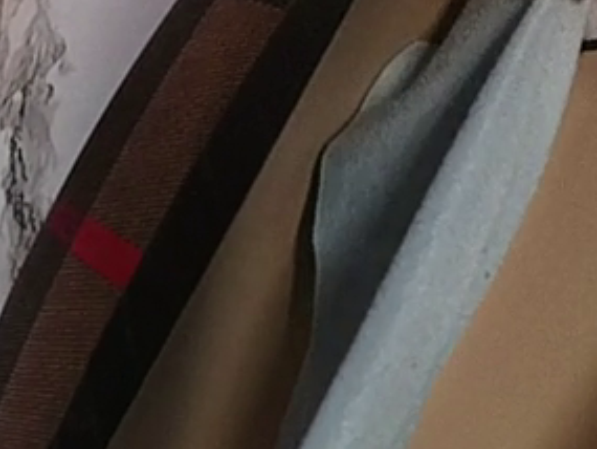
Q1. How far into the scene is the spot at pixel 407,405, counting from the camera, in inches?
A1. 4.0in

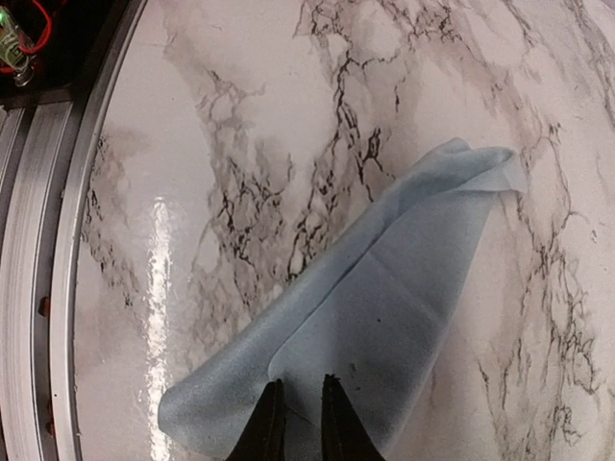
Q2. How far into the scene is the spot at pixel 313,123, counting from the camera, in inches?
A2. 4.7in

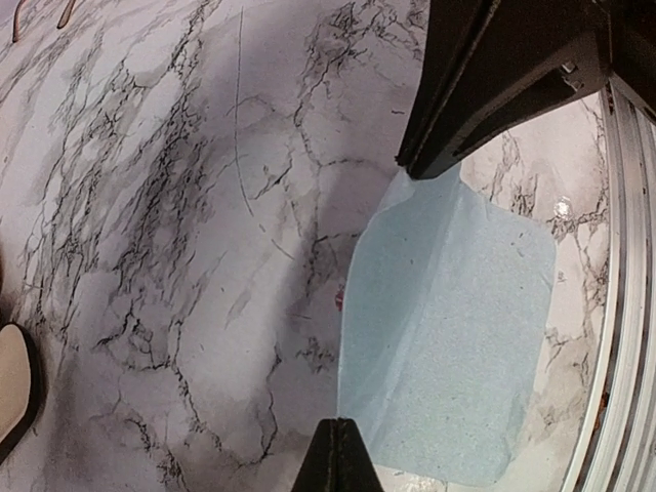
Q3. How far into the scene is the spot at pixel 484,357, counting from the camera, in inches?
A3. 5.8in

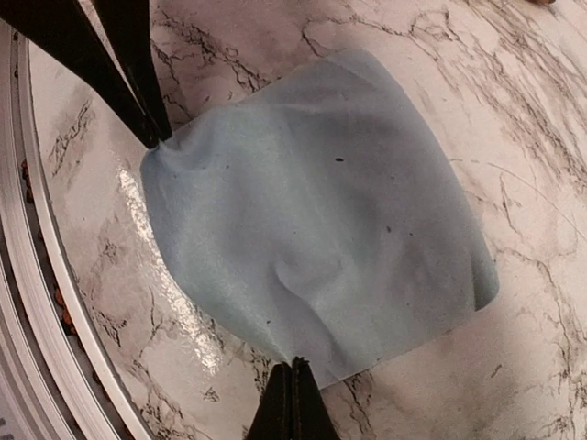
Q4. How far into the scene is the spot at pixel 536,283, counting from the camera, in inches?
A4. 4.9in

